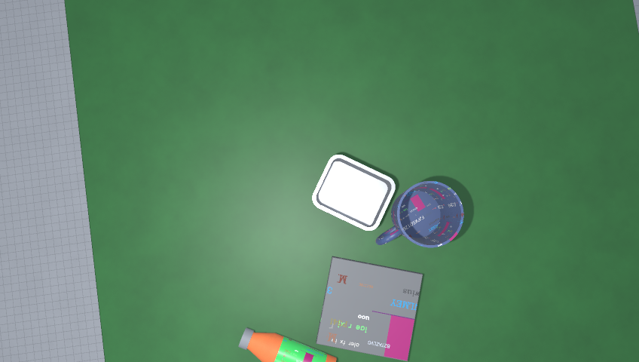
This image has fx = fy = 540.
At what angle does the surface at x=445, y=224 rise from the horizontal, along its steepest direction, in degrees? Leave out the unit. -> 87
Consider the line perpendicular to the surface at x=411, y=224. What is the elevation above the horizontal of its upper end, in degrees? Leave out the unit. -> 90
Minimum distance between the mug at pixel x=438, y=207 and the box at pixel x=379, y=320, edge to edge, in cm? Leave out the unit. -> 3.9
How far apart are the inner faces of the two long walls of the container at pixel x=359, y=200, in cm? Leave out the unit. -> 7.6
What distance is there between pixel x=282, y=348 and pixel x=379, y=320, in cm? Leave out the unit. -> 15.2
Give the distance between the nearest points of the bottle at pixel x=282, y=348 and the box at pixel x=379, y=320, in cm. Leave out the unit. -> 0.8
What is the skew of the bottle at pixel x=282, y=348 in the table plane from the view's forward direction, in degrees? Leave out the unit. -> 69
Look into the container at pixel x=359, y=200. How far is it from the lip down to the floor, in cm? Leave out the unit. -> 4.7
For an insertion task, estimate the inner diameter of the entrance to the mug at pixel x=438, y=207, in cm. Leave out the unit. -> 8.5
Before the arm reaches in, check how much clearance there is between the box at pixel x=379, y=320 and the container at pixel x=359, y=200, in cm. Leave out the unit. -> 4.9
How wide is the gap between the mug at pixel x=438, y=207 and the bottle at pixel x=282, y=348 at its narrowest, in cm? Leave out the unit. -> 18.4
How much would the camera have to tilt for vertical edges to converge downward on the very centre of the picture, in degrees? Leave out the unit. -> 4
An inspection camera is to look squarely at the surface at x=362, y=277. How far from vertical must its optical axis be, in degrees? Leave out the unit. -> 0
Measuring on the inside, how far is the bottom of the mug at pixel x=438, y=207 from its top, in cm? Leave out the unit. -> 10.3
